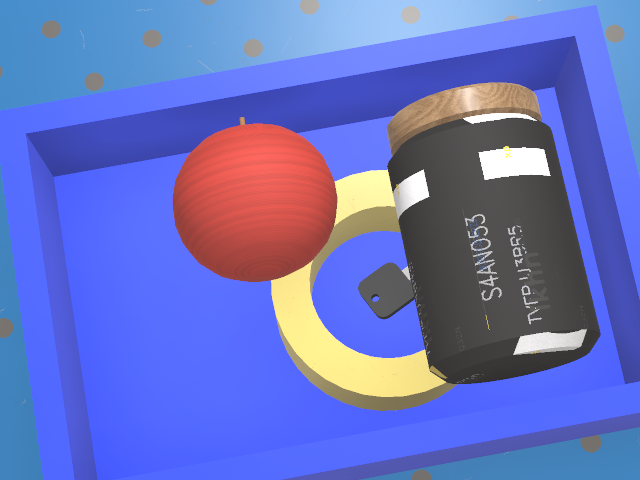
The distance from the camera to the jar at pixel (489, 235) is 639 millimetres.
The straight-line distance between the jar at pixel (489, 235) and the key at pixel (387, 289) is 90 millimetres.
From the lens, the key at pixel (387, 289) is about 715 millimetres away.
Taking the point at (547, 306) as the reference, the point at (187, 380) is farther away by 122 millimetres.
The camera is separated from the point at (128, 35) by 805 millimetres.
